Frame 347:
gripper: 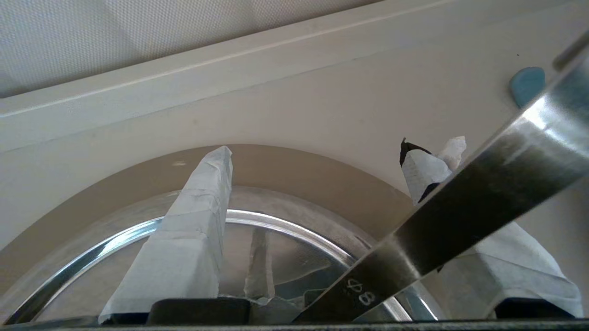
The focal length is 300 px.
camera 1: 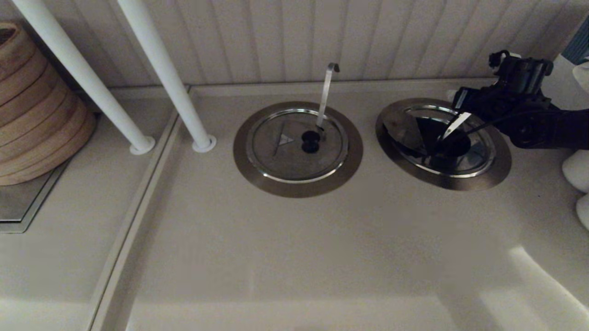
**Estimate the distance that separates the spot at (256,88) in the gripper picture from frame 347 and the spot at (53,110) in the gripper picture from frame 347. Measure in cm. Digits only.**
13.1

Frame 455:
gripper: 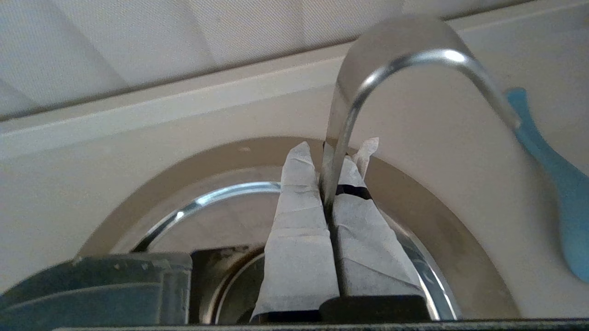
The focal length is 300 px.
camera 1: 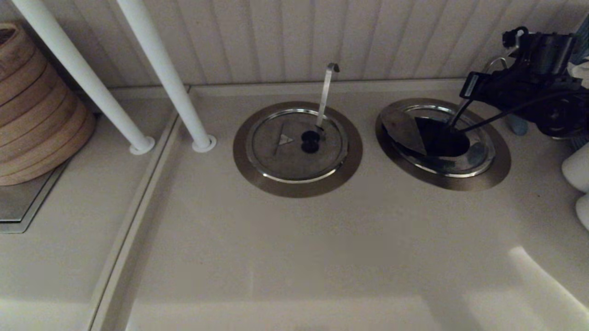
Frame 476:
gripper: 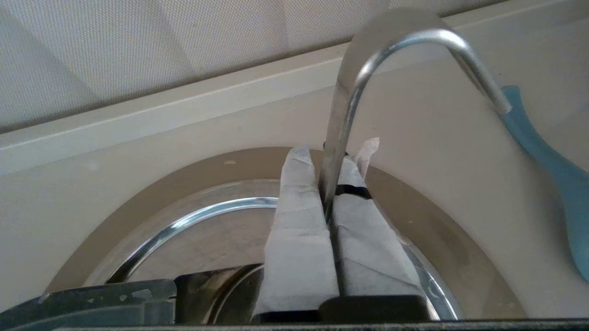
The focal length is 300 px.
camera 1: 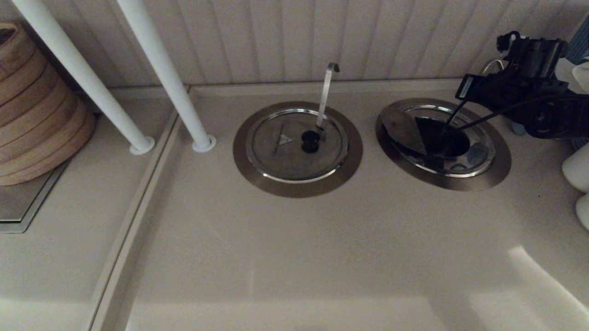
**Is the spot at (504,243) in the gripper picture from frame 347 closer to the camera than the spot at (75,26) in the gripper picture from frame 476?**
yep

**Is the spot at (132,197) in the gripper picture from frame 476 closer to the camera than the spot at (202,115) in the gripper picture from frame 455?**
yep

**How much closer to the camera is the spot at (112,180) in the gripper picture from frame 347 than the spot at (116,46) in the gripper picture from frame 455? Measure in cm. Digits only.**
3.5

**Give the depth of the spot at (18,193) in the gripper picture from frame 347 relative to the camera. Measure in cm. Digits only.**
19.4

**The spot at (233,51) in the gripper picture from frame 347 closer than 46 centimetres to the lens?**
yep

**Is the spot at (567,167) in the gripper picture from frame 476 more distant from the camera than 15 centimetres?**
yep

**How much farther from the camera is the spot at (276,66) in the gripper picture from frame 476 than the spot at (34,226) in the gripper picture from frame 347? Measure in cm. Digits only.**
6.3

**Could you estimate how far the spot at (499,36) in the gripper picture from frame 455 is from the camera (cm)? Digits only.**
26.4

